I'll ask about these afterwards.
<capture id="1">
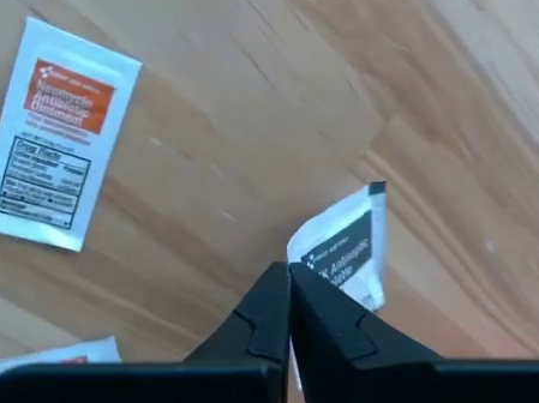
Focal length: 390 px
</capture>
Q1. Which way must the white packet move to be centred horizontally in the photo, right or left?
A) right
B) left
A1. A

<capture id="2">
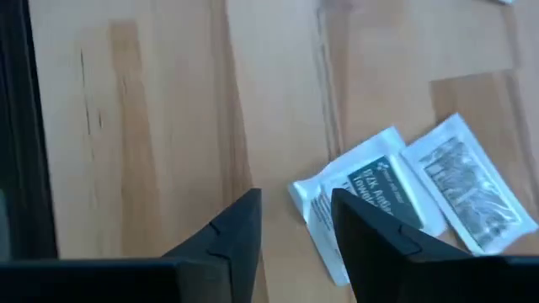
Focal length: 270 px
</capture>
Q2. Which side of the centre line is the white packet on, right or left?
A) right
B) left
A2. A

